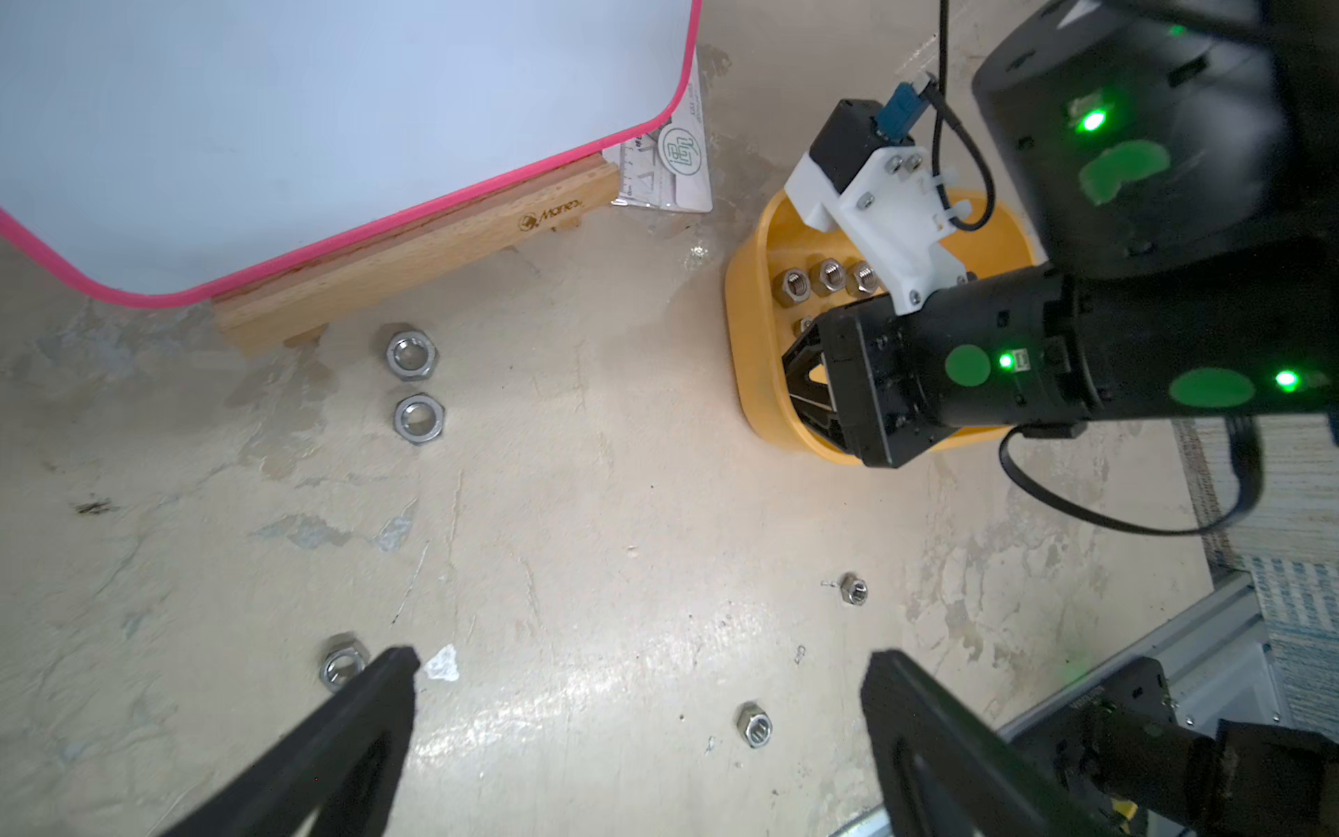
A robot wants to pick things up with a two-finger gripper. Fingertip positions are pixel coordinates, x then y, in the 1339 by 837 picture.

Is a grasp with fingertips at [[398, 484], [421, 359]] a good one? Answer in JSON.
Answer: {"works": false, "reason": "blocked"}

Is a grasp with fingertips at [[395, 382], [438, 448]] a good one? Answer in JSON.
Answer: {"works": false, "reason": "blocked"}

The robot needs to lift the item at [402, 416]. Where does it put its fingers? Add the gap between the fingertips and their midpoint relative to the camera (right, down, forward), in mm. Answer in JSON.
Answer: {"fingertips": [[364, 451], [476, 393]], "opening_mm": 61, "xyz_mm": [-122, 7, 252]}

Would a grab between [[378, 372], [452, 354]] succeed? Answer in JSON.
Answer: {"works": true}

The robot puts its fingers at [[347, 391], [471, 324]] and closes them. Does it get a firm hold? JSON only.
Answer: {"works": true}

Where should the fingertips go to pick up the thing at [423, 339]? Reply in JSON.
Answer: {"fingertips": [[372, 382], [455, 339]]}

